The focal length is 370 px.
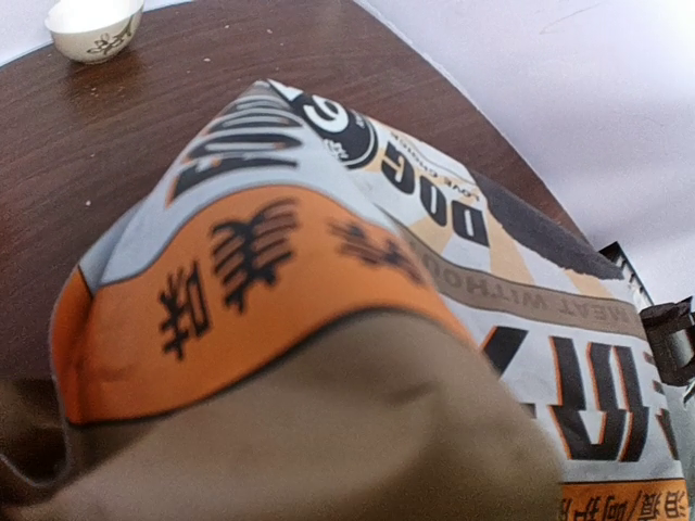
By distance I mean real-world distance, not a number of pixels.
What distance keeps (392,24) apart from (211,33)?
1.152ft

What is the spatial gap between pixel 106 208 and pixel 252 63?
247 millimetres

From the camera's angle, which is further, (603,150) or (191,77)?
(603,150)

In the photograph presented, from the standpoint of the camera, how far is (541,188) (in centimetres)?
48.2

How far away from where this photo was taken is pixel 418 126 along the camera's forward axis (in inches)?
16.95

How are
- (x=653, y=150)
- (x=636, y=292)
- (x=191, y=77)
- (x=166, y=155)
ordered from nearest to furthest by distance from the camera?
(x=166, y=155) → (x=191, y=77) → (x=653, y=150) → (x=636, y=292)

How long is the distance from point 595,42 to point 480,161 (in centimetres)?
25.5

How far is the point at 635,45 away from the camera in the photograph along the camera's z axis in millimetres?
325

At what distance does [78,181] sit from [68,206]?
0.086ft

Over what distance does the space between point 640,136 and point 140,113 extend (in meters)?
0.62

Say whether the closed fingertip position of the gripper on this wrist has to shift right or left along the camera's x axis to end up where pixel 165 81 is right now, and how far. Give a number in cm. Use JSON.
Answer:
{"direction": "left", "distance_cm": 21.1}

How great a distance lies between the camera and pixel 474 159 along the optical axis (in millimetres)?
446

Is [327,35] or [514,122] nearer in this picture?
[327,35]

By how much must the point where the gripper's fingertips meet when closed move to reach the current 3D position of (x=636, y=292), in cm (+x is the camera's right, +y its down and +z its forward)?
(46.0, -1.8, 39.0)

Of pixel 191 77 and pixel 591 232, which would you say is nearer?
pixel 191 77

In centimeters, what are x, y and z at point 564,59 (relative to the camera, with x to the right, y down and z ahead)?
(30.0, -30.9, 41.2)

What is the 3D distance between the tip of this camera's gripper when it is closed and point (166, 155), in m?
0.31

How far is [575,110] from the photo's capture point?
44.2cm

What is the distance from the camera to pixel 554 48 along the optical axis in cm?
41.3

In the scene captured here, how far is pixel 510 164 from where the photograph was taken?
47.6 cm

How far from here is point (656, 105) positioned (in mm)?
347

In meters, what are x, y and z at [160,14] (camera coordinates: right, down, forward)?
(-0.272, -0.355, 0.369)

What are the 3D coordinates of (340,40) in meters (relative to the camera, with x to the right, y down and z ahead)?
(-0.025, -0.335, 0.459)

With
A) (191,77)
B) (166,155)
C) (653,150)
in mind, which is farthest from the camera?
(653,150)

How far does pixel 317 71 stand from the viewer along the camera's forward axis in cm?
41.1

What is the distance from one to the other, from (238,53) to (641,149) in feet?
1.83
